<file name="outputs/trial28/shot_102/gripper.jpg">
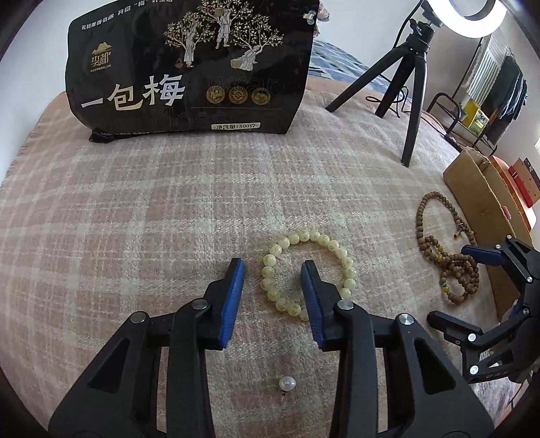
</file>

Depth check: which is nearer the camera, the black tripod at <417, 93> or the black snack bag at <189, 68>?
the black snack bag
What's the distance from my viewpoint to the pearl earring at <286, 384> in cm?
about 8.2 centimeters
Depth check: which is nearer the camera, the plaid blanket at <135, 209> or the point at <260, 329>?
the point at <260, 329>
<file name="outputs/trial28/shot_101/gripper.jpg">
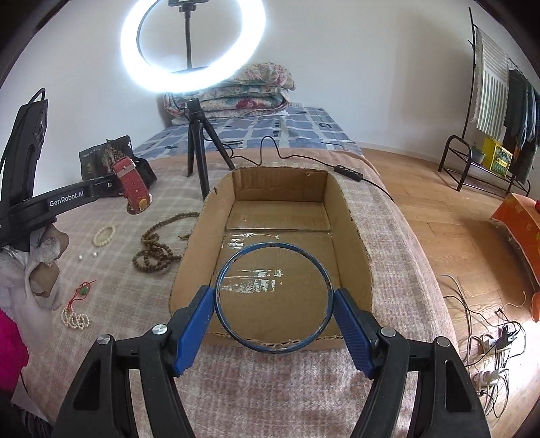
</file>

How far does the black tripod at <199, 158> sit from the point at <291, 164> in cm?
about 22.1 centimeters
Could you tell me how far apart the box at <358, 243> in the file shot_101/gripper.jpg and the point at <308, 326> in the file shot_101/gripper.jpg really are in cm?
about 10.0 centimeters
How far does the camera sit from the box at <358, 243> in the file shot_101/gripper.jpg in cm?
about 20.2 centimeters
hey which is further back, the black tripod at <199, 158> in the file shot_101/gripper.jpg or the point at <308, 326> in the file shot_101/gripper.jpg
the black tripod at <199, 158> in the file shot_101/gripper.jpg
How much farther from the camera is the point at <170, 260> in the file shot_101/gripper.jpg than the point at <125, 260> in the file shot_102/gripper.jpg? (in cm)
15.2 centimeters
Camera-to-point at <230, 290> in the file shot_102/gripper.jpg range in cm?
about 8.6 centimeters
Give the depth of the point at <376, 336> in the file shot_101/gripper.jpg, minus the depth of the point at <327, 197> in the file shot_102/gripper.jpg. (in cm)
-9.5 centimeters
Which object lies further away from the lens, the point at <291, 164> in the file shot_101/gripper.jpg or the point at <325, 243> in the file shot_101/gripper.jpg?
the point at <291, 164> in the file shot_101/gripper.jpg
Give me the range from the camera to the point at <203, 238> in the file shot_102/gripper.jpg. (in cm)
about 12.4 centimeters
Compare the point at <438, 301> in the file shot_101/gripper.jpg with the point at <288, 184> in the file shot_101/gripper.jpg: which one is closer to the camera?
the point at <438, 301> in the file shot_101/gripper.jpg
